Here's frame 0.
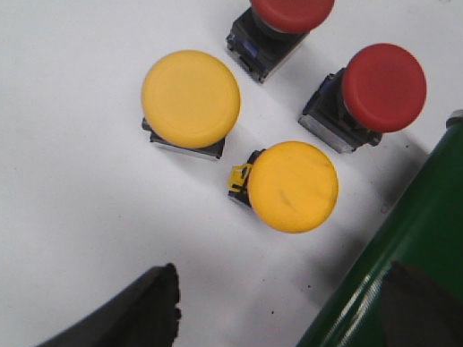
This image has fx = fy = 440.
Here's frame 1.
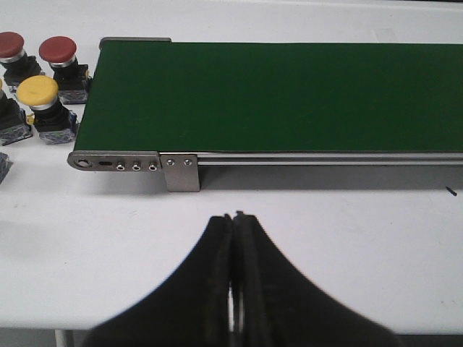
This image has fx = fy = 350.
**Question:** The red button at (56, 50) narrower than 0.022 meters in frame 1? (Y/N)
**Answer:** N

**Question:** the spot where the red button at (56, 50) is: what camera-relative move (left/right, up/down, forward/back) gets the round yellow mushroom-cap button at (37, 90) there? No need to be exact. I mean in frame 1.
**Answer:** 0.00 meters right / 0.05 meters up / 0.03 meters forward

